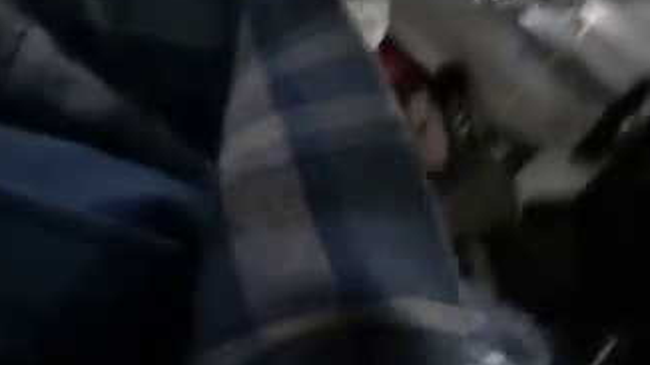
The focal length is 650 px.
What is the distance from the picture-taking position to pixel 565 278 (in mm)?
263

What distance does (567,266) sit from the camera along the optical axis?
0.866ft

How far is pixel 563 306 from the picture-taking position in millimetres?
261

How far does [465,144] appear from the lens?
285 millimetres

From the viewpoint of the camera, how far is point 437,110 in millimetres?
302

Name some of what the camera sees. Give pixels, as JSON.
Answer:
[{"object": "plaid cloth", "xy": [66, 200]}]

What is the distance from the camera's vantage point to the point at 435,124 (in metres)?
0.293

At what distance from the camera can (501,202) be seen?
26.5cm
